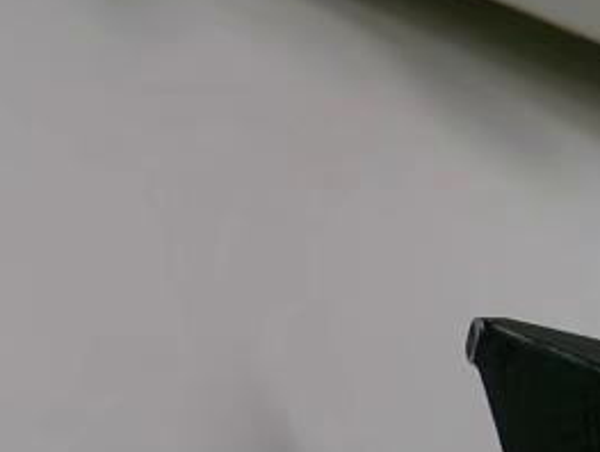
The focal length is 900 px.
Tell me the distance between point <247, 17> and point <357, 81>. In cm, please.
5.2 cm

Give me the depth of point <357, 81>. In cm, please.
28.1 cm

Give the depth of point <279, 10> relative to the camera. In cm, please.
31.7 cm

